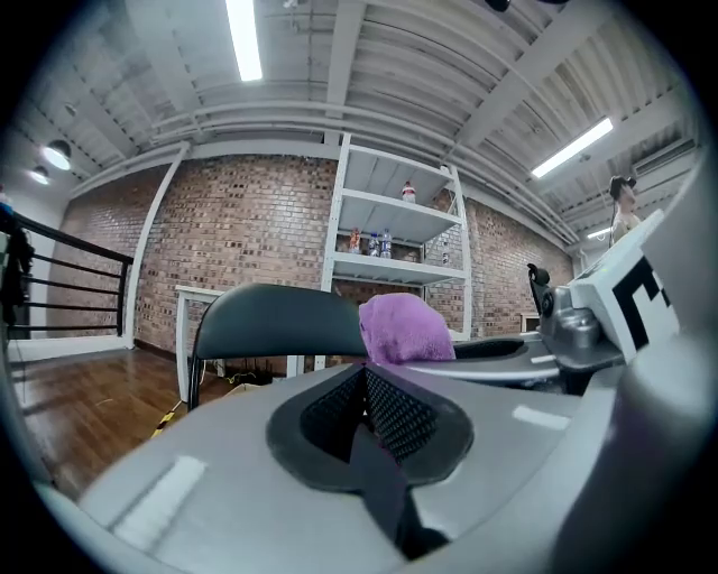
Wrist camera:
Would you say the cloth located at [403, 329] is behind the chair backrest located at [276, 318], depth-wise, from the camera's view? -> no
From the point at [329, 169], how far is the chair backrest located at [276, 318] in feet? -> 6.2
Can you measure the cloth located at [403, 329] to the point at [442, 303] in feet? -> 6.0
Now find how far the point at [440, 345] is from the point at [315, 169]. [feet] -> 6.8
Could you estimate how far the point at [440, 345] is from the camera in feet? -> 0.4
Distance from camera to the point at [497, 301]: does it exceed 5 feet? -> yes
